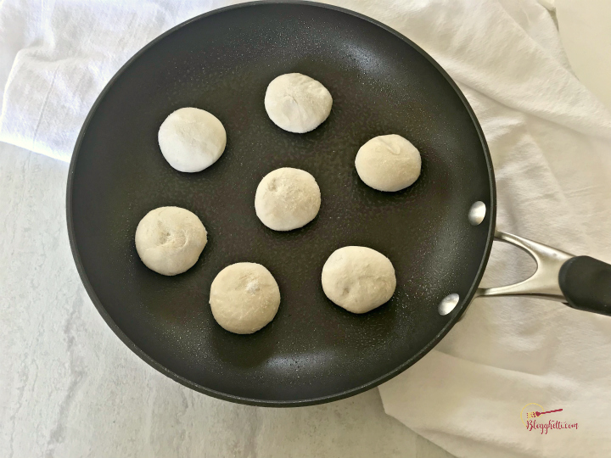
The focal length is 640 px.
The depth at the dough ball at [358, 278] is 0.438 m.
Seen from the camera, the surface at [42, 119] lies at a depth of 0.479 m.
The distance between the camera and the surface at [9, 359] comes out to 0.460 m.
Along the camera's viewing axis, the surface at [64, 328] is 0.465 m out.
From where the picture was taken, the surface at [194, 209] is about 0.464 m away.
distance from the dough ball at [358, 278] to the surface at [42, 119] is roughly 0.262 m
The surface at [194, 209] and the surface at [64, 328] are 0.128 m apart.
